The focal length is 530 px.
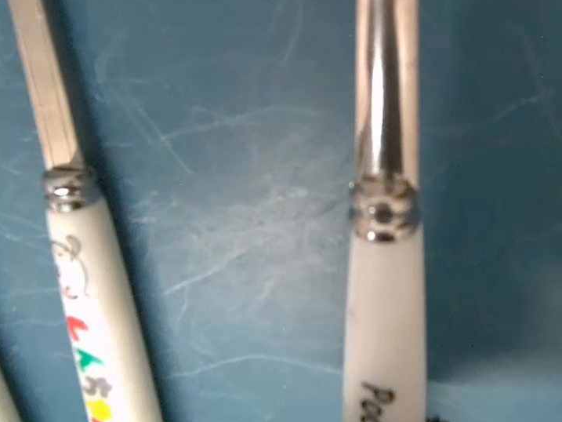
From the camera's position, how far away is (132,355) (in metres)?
0.12

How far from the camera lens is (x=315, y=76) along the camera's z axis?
0.09m

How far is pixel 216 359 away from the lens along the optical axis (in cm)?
12.3

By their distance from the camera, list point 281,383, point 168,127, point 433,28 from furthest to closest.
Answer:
point 281,383
point 168,127
point 433,28

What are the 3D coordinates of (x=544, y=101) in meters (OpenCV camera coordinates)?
(0.041, -0.016, 0.076)

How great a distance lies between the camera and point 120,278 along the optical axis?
116mm

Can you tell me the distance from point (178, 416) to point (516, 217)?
9.1cm

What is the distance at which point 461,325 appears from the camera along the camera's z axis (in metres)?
0.10

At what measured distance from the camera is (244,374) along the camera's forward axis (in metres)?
0.12

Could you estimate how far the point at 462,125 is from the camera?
82 mm

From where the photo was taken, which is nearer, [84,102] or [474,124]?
[474,124]

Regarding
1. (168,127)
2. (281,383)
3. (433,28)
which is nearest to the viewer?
(433,28)

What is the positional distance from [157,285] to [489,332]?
0.222ft

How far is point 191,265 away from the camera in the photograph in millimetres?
113

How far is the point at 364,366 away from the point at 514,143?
4.1 centimetres

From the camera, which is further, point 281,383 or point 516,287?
point 281,383

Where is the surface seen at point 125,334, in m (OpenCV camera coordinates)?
(-0.030, 0.023, 0.119)

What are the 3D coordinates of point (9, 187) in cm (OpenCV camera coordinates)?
(-5.1, -0.5, 11.7)

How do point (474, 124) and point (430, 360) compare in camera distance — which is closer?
point (474, 124)

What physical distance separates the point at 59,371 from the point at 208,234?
5.7 cm

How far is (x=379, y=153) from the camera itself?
0.07 m

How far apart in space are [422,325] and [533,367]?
0.115ft

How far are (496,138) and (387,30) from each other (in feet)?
0.09
